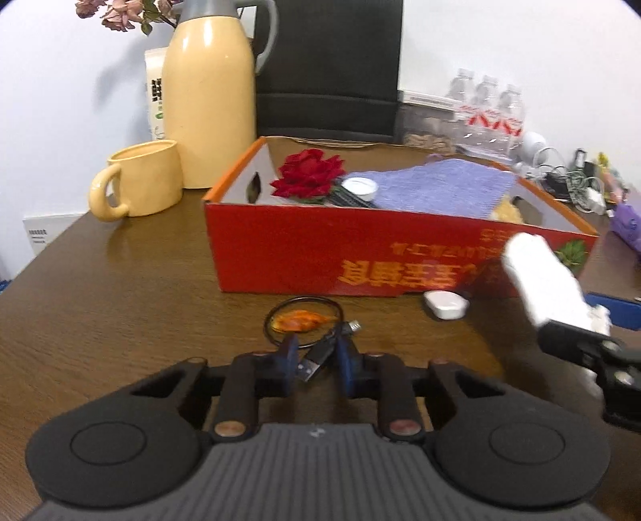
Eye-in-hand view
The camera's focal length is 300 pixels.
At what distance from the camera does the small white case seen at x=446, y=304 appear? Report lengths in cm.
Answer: Roughly 19.2 centimetres from the viewpoint.
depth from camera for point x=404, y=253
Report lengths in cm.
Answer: It's about 19.0 centimetres away.
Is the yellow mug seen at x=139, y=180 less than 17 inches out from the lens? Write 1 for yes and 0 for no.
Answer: 1
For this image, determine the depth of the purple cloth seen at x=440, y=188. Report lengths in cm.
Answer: Depth: 22.6 centimetres.
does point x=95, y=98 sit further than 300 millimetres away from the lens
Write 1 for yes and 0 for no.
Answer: 1
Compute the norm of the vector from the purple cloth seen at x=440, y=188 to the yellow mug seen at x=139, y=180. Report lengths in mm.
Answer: Roughly 321 millimetres.
